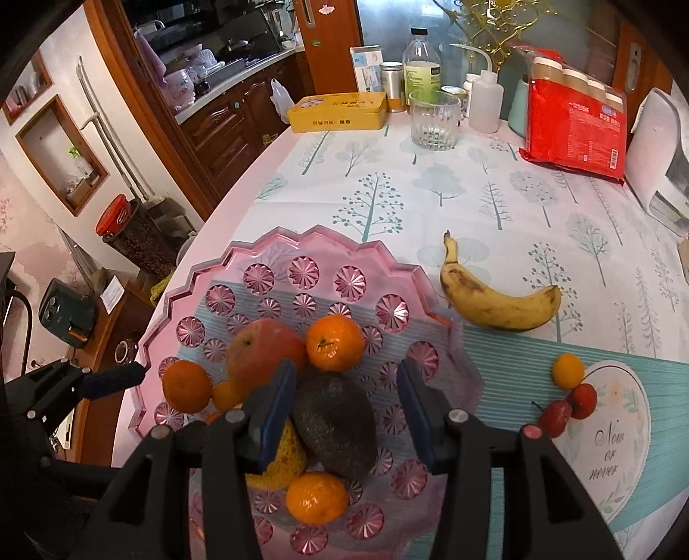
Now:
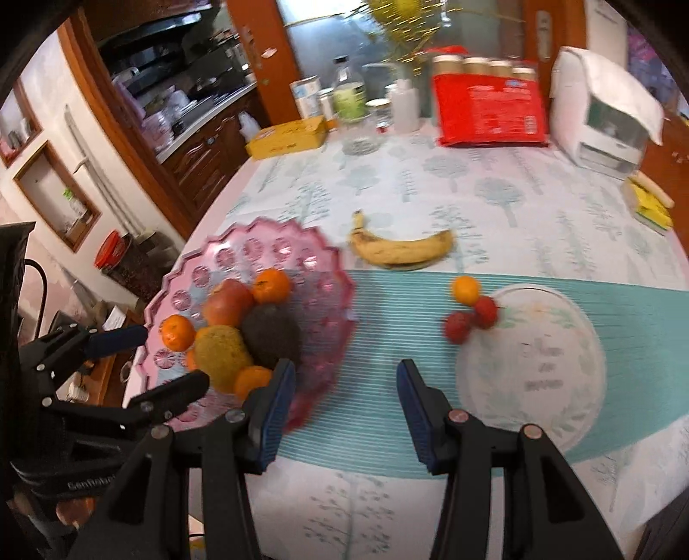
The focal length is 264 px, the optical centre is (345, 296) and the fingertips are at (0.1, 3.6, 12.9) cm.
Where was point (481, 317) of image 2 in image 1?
[579, 406]
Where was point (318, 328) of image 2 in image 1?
[405, 418]
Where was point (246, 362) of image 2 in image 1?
[300, 468]
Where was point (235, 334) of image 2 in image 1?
[285, 428]
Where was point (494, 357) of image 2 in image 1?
[573, 445]
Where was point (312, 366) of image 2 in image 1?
[391, 474]
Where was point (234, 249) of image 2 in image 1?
[272, 267]
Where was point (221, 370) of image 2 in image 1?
[269, 485]
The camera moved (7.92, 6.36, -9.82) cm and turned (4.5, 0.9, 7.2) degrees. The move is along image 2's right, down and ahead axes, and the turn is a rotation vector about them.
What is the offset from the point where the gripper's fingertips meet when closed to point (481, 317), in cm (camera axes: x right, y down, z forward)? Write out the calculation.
In image 1: (579, 406)
Lens distortion: too large to triangulate
Depth ≈ 23.9 cm
Right of the camera ≈ 13.7 cm
Down from the camera ≈ 2.1 cm
Offset = (right, down, depth) - fingertips = (13.7, 2.1, 23.9) - (0.1, 3.6, 12.9) = (13.6, -1.5, 11.0) cm
Between the fingers? no
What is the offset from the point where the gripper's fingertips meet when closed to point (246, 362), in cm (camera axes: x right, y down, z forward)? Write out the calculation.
In image 1: (300, 468)
Lens distortion: too large to triangulate
Depth ≈ 23.8 cm
Right of the camera ≈ -9.7 cm
Down from the camera ≈ 6.5 cm
Offset = (right, down, depth) - fingertips = (-9.7, 6.5, 23.8) - (0.1, 3.6, 12.9) = (-9.8, 2.9, 10.9) cm
Between the fingers? no
